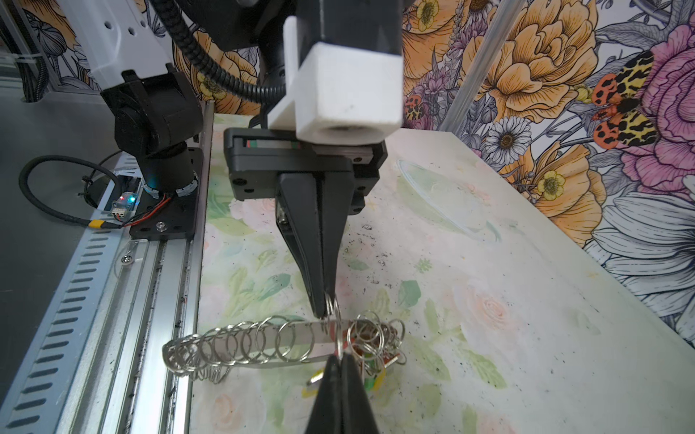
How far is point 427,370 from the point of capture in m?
0.276

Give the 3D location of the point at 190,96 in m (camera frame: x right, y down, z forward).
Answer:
(-0.178, -0.149, 0.289)

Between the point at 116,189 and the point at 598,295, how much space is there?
2.608 ft

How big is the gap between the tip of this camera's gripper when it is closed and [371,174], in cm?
12.2

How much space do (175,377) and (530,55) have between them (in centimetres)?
91.9

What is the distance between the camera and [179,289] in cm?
28.1

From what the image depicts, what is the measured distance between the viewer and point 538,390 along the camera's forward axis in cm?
28.9

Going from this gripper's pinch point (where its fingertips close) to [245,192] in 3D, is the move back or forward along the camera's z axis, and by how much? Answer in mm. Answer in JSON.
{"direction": "forward", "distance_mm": 67}

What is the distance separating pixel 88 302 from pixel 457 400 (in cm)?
40.0

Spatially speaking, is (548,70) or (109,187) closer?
(109,187)

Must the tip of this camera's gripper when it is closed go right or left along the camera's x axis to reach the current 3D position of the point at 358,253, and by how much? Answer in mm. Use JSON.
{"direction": "right", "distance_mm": 29}

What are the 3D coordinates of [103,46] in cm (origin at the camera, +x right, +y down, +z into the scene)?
(-22.4, -16.3, 23.1)

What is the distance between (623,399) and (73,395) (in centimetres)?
59.3

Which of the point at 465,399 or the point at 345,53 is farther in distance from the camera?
the point at 465,399

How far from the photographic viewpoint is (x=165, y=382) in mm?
223

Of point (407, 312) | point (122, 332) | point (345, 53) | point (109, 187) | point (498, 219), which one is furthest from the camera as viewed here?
point (498, 219)

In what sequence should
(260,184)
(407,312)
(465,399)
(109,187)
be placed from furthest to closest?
(109,187)
(407,312)
(465,399)
(260,184)

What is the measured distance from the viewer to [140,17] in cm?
25.2

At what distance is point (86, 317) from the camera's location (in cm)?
24.2

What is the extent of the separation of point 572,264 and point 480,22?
2.001 feet

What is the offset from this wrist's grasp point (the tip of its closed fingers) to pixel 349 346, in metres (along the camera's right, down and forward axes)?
(0.005, -0.002, 0.014)

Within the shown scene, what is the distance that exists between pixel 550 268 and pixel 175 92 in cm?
63.5

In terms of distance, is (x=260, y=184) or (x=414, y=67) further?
(x=414, y=67)

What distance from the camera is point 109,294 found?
25.9cm

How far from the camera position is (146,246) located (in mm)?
303

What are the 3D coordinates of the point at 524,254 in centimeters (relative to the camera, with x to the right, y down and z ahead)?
(34.5, 4.3, 45.5)

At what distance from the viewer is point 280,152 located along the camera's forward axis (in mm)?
138
